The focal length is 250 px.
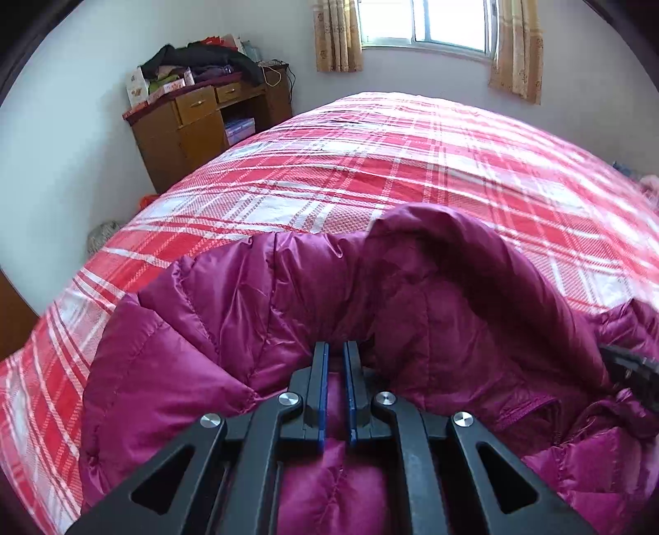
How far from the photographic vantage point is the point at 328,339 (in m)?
0.117

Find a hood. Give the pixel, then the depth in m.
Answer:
(465, 280), 0.091 m

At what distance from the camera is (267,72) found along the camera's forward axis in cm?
128.6

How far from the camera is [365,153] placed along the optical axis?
11.12 inches

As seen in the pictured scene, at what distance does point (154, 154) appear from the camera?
1125 mm

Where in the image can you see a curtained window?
[424, 24]

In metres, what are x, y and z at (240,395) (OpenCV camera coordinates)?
(-0.033, 0.041, 0.083)

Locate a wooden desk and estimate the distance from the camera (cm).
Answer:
[197,123], 102.5 cm

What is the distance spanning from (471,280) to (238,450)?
0.335ft

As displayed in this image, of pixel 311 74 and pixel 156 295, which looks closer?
pixel 156 295

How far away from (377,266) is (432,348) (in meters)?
0.038

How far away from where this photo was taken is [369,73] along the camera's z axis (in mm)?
1337

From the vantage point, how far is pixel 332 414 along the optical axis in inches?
3.30

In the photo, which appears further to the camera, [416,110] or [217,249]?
[416,110]

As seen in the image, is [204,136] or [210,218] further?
[204,136]

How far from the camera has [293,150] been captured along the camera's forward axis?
30.6cm

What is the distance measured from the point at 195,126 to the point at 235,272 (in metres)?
1.409

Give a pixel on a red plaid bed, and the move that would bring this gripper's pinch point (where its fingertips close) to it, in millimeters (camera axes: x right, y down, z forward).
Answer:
(370, 173), offset (40, -149, 112)

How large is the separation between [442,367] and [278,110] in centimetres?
207.2

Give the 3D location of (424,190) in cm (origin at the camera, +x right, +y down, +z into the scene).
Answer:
(8.9, -8.9, 22.0)

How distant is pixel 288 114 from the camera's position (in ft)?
5.597

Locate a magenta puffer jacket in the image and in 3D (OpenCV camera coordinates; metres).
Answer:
(246, 312), at (-0.038, 0.013, 0.109)
